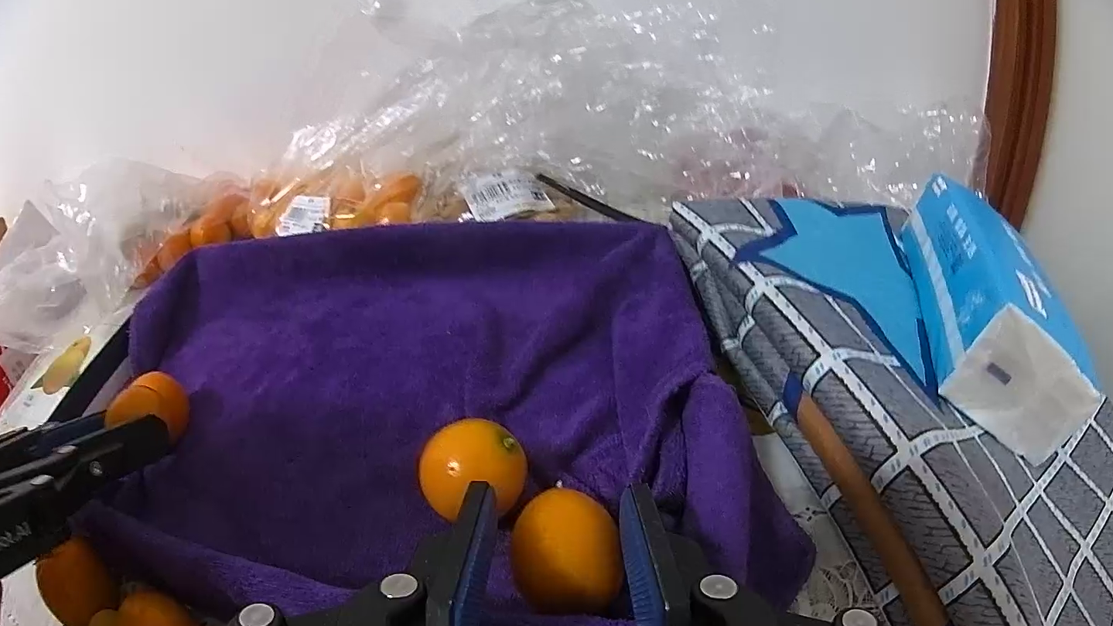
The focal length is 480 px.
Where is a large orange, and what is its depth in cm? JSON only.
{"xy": [469, 450], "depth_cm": 14.0}
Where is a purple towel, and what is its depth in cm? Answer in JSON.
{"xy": [319, 356], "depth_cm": 22.1}
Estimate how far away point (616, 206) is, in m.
0.279
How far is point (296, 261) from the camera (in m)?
0.261
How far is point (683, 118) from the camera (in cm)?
31.2
